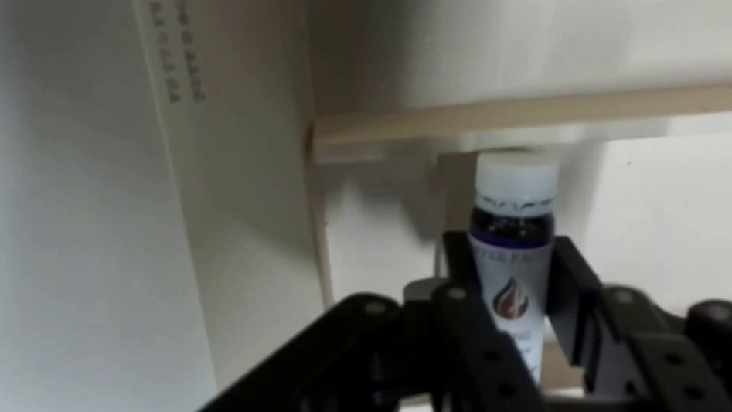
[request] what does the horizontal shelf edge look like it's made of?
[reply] It looks like pale wood or a wood-like board.
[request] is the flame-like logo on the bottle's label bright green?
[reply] No, the logo is a dark reddish-brown.
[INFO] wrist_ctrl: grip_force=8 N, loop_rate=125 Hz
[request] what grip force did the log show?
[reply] 8 N
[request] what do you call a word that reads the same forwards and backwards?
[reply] It's called a palindrome.
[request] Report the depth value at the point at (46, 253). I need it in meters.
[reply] 0.179
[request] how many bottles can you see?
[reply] just one
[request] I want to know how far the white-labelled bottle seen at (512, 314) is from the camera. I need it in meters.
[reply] 0.150
